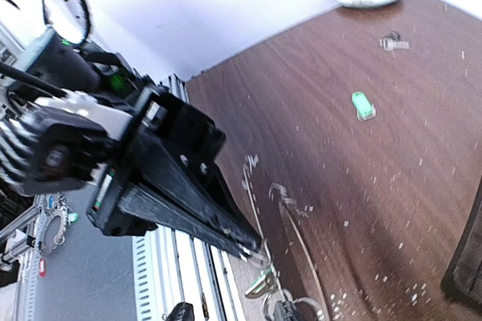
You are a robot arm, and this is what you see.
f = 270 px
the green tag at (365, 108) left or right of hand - Right.
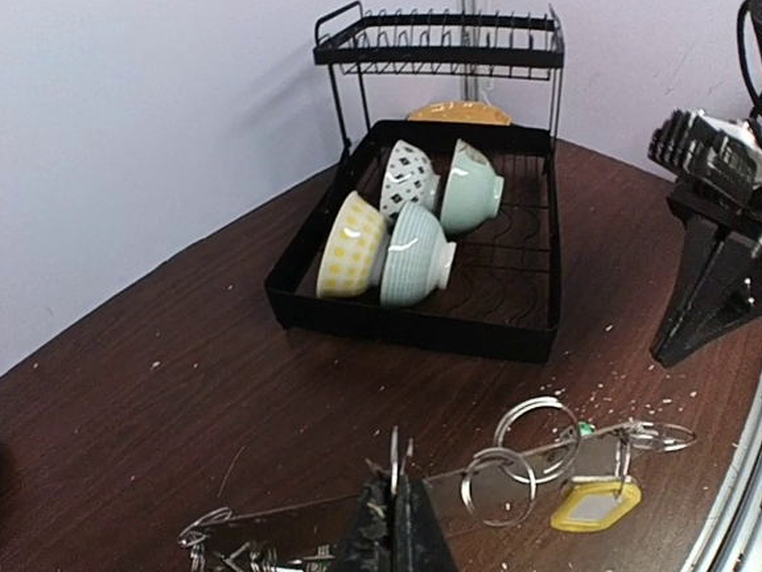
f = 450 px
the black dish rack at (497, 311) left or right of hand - Right.
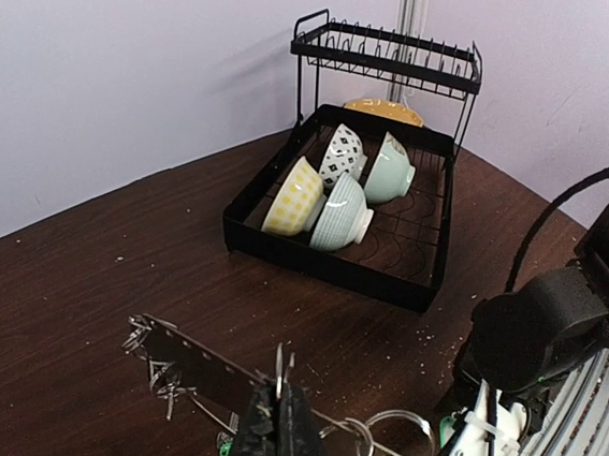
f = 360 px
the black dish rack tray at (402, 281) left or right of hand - Right.
